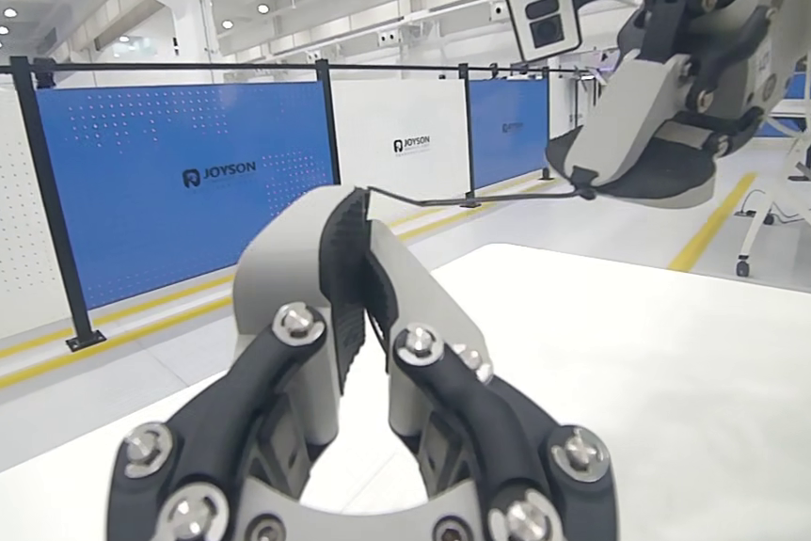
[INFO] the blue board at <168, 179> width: 0.89 meters
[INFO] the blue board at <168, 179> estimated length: 1.35 meters
